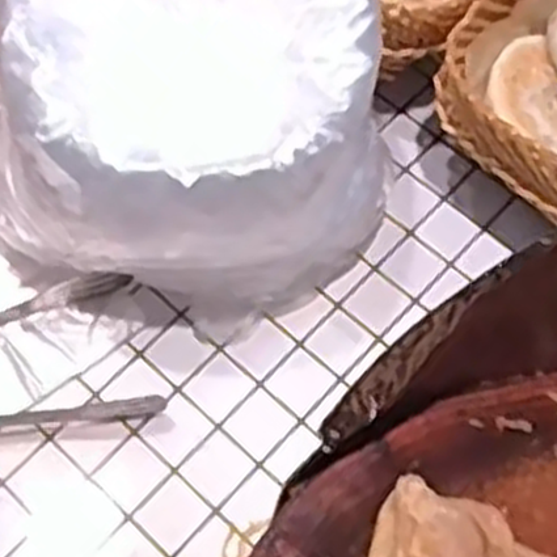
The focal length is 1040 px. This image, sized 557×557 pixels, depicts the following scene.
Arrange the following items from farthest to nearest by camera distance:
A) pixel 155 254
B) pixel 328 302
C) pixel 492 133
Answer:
1. pixel 328 302
2. pixel 492 133
3. pixel 155 254

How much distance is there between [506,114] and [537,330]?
15.4 centimetres

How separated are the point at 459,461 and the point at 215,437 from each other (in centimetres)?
15.7

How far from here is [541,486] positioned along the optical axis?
60.1 cm

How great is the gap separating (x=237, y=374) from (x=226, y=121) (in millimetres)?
195

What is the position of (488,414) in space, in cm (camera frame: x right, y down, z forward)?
(12.1, 7.9, 61.5)

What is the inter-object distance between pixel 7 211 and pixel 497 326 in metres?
0.302

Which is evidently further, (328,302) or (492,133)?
(328,302)

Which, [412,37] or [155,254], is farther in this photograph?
[412,37]

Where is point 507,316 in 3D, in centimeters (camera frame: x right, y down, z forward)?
(13.6, 2.2, 62.6)

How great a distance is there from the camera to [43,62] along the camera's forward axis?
54.1 centimetres

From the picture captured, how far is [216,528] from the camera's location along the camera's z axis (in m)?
0.641

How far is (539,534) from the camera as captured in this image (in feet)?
1.934

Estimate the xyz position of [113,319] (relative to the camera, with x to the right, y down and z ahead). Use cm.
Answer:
(-11.0, 2.7, 68.7)

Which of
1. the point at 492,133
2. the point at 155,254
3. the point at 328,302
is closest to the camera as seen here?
the point at 155,254

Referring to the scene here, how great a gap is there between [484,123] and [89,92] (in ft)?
0.805

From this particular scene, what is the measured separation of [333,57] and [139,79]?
0.344 ft

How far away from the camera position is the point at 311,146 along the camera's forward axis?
1.802 feet

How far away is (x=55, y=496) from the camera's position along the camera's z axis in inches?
25.26

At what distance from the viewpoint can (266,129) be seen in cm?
55.4

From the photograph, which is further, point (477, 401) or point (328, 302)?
point (328, 302)

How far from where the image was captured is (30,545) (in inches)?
24.67

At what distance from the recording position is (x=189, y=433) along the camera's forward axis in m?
0.669
